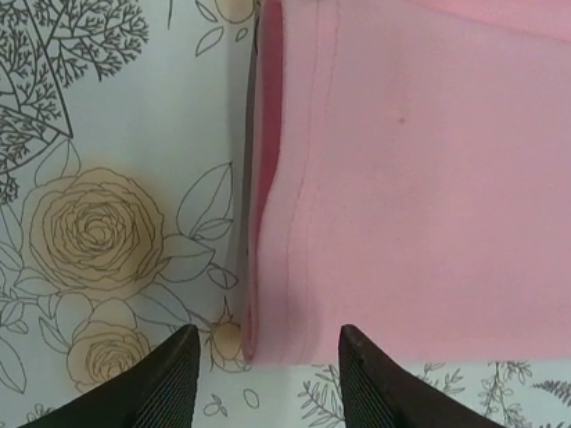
hey which is further back, pixel [542, 352] or pixel [53, 94]

pixel [542, 352]

Give the depth of pixel [190, 335] relative to the camera. [metres]

0.13

checking depth order, pixel [442, 63] or pixel [78, 418] nearer the camera?

pixel [78, 418]

distance from pixel [442, 63] to pixel [398, 13], in metres?

0.02

Pixel [398, 13] — depth, in metres?

0.17

